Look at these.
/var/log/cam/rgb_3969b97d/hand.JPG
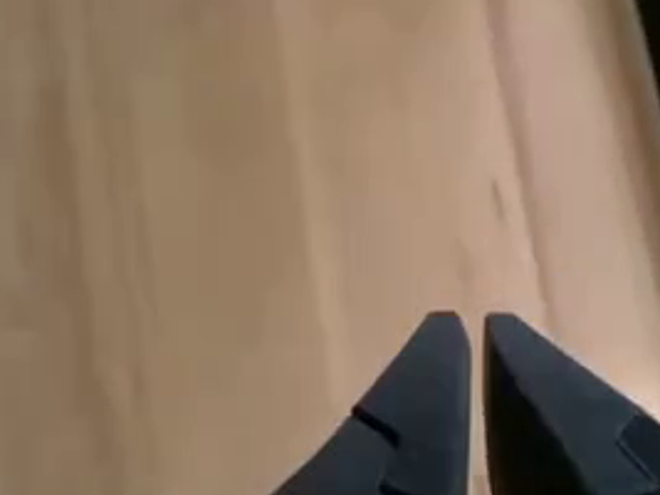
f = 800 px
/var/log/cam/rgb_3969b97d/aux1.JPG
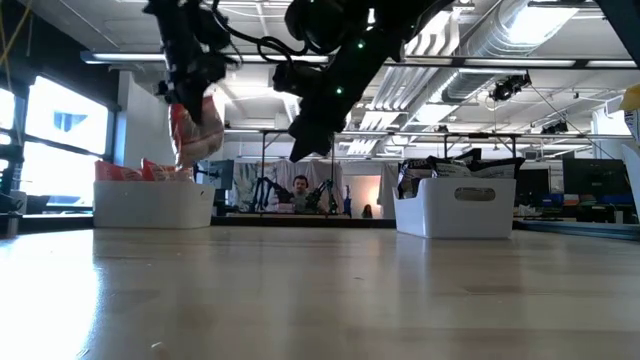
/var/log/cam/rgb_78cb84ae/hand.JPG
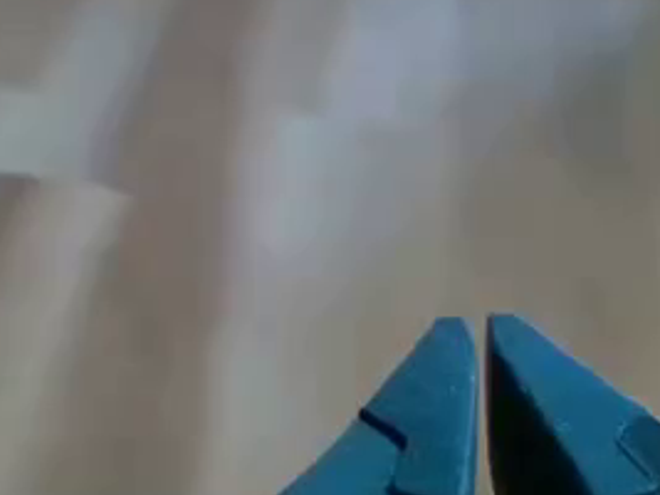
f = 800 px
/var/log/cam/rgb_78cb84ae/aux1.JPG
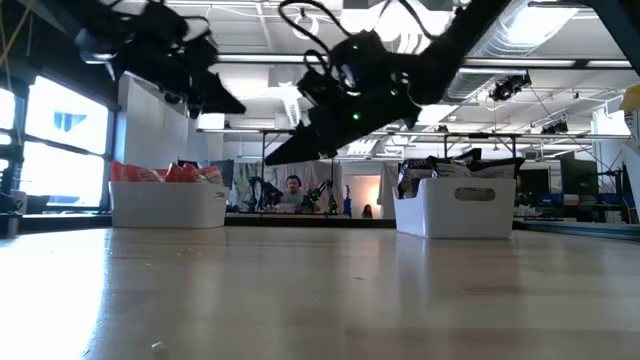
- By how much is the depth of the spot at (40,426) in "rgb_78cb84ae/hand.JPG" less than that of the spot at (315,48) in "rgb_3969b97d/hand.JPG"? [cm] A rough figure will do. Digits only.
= 4
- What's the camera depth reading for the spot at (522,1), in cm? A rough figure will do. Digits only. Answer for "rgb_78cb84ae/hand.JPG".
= 35
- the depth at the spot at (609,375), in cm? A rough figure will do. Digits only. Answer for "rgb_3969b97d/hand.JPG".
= 28
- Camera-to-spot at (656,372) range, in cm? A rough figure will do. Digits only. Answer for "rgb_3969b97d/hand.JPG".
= 30
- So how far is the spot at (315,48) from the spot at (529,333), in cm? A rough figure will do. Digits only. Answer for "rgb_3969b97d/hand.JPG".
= 17
